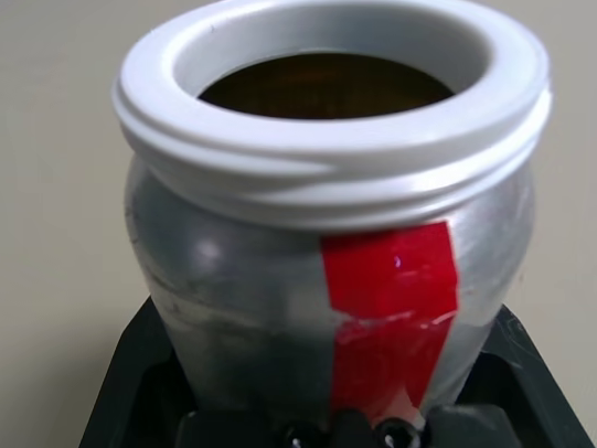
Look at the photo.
Q1. What's the camera's distance to the bottle @ (329,247) in centimetres? No need to be exact. Tell me briefly.
A1. Close to 6 cm.

Q2. distance from camera to pixel (370,326) in centimetres? No need to be exact. Tell me briefly.
A2. Looks like 6 cm.

Q3. I need to know: is pixel (126,441) over 20 cm from the camera? Write 1 for yes and 0 for no.
A3. 0

Q4. depth from camera for pixel (266,265)
Answer in centimetres. No need to be exact. Tell me briefly.
A4. Roughly 6 cm.

Q5. distance from pixel (266,265) to pixel (152,435) in centimetres? No need to be exact. Tell me briefly.
A5. About 4 cm apart.

